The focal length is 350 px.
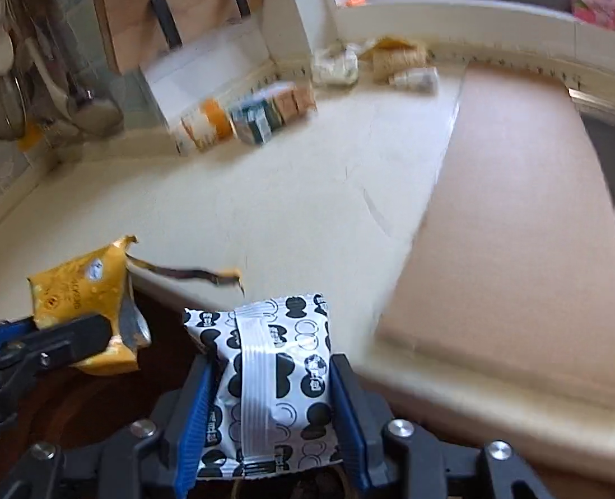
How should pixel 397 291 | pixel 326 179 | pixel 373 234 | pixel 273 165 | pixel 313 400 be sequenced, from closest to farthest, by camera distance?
pixel 313 400, pixel 397 291, pixel 373 234, pixel 326 179, pixel 273 165

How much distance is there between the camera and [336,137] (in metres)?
0.364

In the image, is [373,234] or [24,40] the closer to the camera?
[373,234]

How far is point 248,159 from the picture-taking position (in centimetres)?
37.6

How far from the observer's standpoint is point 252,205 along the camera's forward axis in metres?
0.311

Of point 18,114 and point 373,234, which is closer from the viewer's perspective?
point 373,234

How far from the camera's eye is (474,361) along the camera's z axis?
159 mm

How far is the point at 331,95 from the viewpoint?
1.515ft

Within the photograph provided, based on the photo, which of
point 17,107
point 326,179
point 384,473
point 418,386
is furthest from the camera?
point 17,107

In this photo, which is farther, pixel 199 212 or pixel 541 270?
pixel 199 212

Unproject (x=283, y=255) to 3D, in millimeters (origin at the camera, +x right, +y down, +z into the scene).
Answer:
(-18, 4, 256)

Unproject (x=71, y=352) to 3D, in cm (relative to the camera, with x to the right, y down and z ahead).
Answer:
(-9.5, 4.1, 11.1)

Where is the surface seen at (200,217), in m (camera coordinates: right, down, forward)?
(-0.101, -0.031, 0.317)

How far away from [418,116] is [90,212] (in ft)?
1.447

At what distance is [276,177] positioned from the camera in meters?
0.333

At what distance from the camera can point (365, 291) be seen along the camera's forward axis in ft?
0.709

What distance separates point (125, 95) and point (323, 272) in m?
0.403

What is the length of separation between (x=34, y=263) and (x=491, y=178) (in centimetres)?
53.9

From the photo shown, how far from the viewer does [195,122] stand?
1.290 feet

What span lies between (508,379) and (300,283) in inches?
5.74

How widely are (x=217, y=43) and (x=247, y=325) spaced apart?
50.2cm

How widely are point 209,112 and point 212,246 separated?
0.687 ft

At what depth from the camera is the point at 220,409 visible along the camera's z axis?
0.326ft
